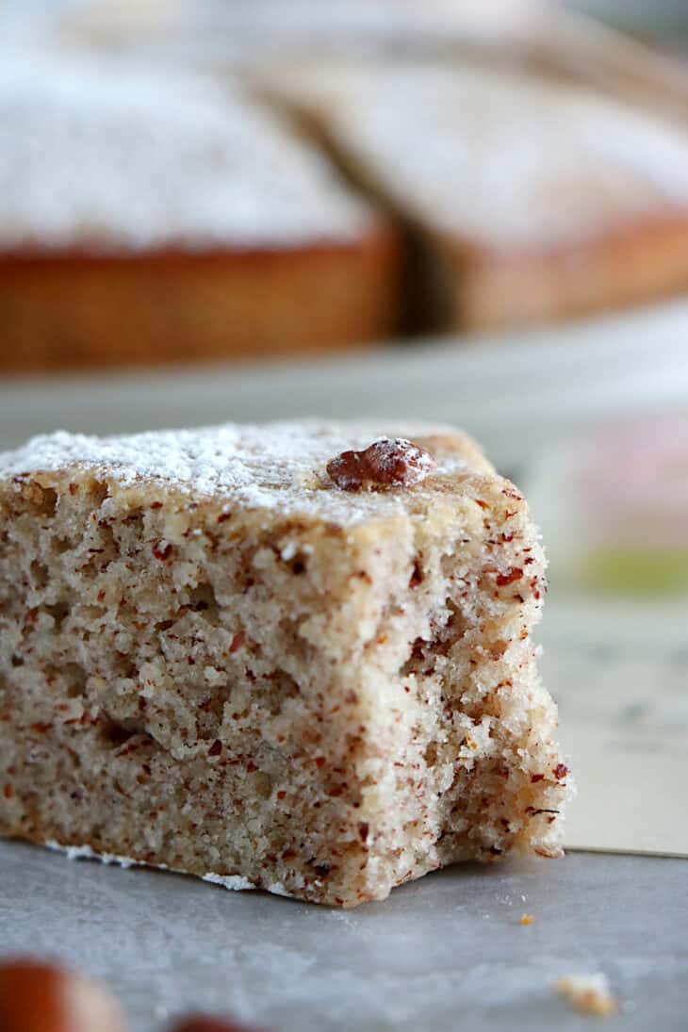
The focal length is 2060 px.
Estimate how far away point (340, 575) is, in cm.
21.5
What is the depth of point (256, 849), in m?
0.23
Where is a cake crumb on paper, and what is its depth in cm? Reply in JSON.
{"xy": [588, 994], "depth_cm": 20.4}
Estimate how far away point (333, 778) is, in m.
0.23
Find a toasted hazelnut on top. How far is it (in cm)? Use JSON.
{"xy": [381, 466], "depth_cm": 23.1}
